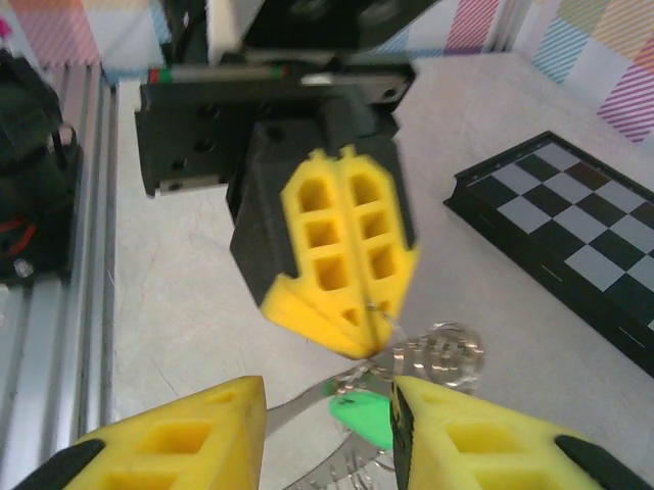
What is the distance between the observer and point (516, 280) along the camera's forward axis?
40.0 centimetres

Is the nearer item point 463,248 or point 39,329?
point 39,329

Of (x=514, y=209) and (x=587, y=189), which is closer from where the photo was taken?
(x=514, y=209)

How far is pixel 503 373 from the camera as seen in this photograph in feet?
1.099

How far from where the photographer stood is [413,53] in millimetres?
772

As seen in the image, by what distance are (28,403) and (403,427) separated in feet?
1.060

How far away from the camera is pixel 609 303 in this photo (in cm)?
34.5

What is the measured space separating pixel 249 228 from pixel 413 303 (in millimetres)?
274

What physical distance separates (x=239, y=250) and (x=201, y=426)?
81mm

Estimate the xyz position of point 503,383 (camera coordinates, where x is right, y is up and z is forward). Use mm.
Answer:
(149, -113, 329)

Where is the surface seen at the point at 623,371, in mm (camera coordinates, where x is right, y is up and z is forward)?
(261, -108, 344)

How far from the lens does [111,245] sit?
0.391m

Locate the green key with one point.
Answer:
[360, 417]

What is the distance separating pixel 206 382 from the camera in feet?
1.021

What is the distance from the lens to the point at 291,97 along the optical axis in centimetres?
12.4

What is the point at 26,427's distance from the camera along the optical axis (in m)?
0.282

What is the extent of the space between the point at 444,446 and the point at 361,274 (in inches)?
2.62

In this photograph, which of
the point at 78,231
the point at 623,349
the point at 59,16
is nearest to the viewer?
the point at 623,349
